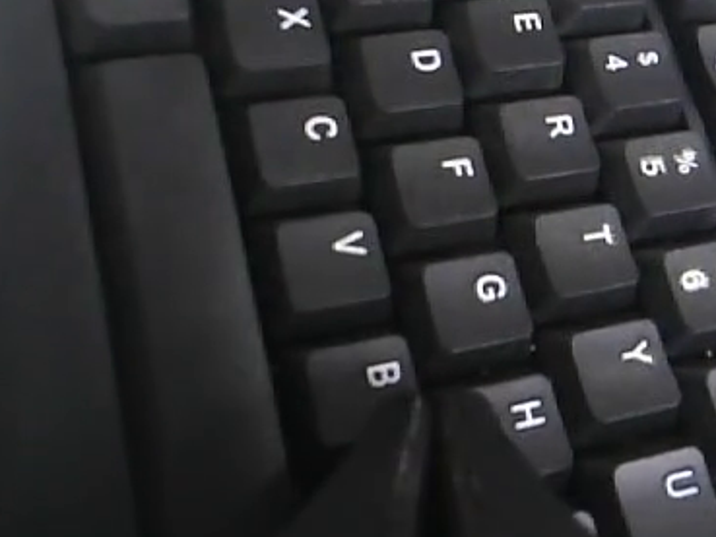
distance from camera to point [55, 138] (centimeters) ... 14
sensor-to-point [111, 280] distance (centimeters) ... 13
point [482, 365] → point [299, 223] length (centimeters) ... 3
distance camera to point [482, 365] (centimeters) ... 14
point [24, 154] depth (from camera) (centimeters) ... 14
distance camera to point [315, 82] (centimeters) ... 15
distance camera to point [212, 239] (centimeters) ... 13
